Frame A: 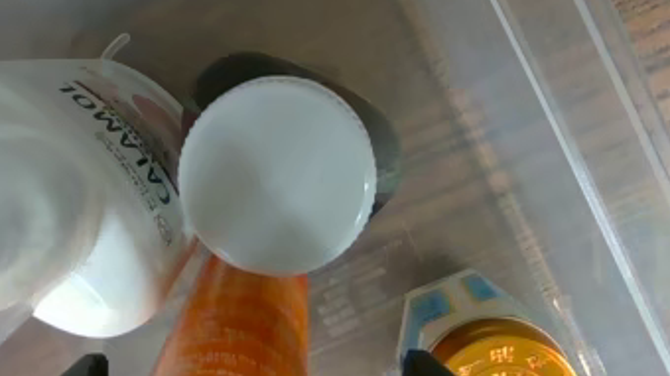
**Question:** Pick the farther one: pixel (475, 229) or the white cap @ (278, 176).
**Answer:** pixel (475, 229)

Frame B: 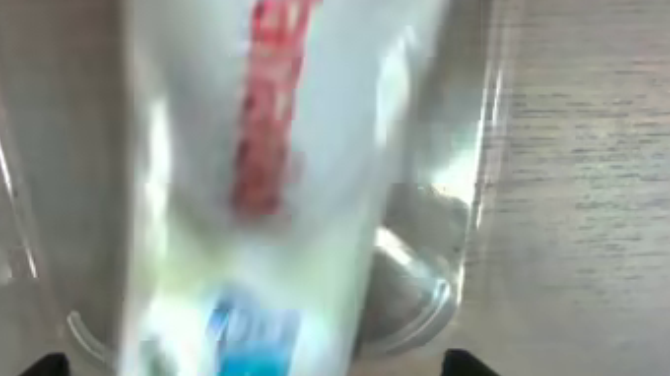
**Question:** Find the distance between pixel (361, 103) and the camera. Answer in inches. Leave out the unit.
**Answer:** 4.2

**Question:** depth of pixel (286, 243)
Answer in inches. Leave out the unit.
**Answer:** 4.5

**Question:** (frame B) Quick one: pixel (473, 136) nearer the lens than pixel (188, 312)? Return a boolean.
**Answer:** False

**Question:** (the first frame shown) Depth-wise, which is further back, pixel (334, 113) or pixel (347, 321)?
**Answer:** pixel (347, 321)

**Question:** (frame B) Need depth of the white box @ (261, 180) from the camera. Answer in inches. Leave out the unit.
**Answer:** 4.2

